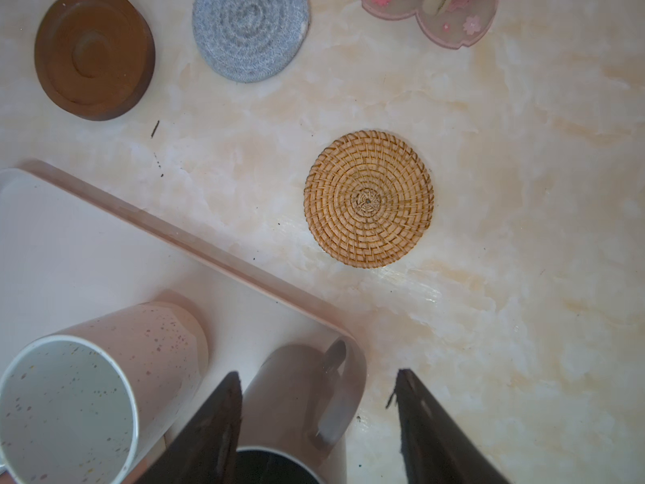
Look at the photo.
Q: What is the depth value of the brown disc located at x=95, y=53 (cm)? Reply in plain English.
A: The camera is separated from the brown disc located at x=95, y=53 by 24.8 centimeters.
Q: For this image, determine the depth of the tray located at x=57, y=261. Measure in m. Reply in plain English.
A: The estimated depth of the tray located at x=57, y=261 from the camera is 0.253 meters.
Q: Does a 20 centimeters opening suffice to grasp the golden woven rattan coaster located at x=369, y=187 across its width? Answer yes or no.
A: yes
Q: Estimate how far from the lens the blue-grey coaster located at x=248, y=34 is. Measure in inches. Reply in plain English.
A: The depth of the blue-grey coaster located at x=248, y=34 is 9.3 inches.
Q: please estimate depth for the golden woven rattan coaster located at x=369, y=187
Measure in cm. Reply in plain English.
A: The range from the camera to the golden woven rattan coaster located at x=369, y=187 is 22.8 centimeters.
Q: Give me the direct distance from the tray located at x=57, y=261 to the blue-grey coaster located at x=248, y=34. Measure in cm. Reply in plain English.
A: Taking depth into account, the tray located at x=57, y=261 and the blue-grey coaster located at x=248, y=34 are 26.2 centimeters apart.
